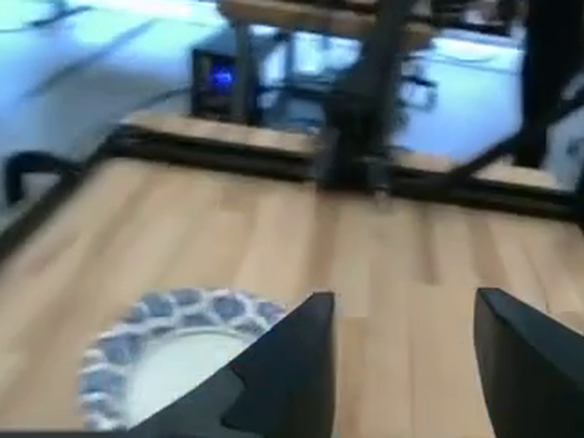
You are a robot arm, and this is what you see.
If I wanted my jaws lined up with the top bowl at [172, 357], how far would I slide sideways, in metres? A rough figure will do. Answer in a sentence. The left-right offset of the top bowl at [172, 357] with respect to the end effector is 0.16 metres left.
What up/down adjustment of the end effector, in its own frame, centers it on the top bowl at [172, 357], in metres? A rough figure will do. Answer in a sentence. The up/down offset of the top bowl at [172, 357] from the tool axis, in the gripper's frame, is 0.23 metres down.
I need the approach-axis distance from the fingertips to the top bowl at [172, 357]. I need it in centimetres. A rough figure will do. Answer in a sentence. The remaining forward travel before the fingers are even with the top bowl at [172, 357] is 33 centimetres.
